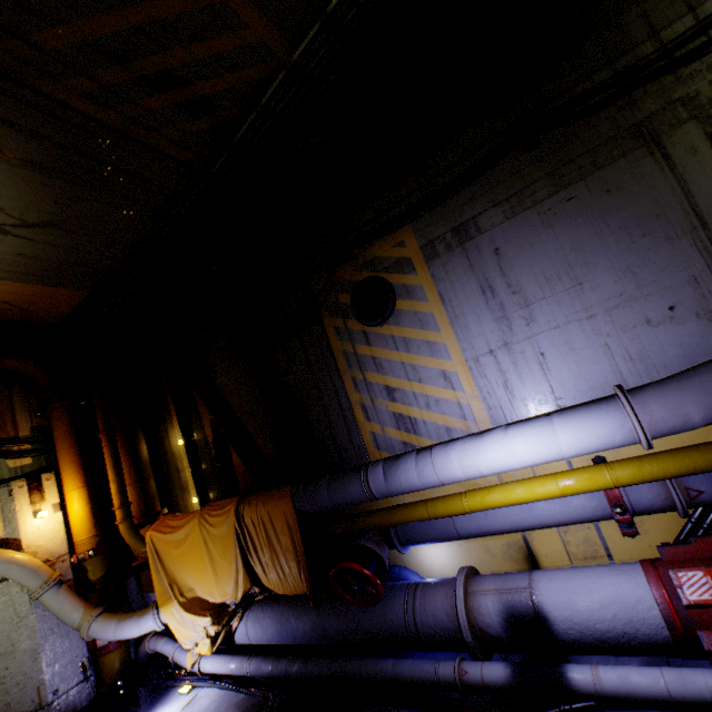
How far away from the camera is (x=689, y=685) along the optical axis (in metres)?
2.75

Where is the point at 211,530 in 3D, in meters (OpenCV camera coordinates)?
(-2.46, 2.98, 6.09)

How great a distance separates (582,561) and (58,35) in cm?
793

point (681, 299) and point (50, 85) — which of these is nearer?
point (50, 85)

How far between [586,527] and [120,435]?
8.67 metres

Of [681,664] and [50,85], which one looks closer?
[681,664]

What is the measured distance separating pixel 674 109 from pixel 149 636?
1098cm

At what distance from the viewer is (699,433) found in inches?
155

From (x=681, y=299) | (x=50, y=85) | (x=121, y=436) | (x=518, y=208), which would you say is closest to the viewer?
(x=50, y=85)

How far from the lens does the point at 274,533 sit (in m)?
5.42

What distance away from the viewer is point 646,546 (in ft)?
13.7

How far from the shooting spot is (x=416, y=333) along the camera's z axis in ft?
18.2

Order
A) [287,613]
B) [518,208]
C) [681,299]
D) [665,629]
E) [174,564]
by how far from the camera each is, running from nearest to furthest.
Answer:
[665,629], [681,299], [518,208], [287,613], [174,564]

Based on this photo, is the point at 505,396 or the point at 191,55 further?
the point at 505,396

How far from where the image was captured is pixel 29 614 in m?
6.02

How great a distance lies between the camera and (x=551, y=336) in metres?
4.63

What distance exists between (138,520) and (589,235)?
9311 mm

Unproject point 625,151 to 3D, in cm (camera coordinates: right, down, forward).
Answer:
(319, -241, 421)

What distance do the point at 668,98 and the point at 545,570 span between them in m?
5.48

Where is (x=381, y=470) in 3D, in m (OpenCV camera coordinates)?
(0.32, 1.47, 4.58)

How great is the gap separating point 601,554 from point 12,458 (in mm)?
9938

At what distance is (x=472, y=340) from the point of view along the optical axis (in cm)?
512

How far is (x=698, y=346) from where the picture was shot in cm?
393
